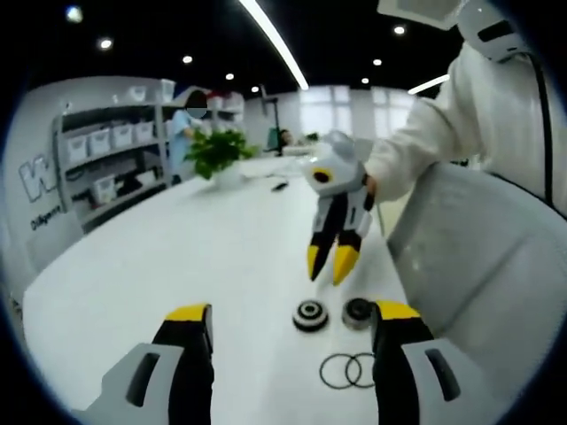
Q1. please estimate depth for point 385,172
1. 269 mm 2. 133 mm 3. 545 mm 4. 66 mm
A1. 1

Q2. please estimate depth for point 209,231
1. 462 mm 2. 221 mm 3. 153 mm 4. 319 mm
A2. 1

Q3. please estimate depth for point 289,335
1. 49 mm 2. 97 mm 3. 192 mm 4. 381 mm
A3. 3

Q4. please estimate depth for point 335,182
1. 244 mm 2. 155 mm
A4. 1

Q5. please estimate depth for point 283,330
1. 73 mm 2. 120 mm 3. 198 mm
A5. 3

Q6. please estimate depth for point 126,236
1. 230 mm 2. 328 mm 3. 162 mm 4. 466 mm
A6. 4

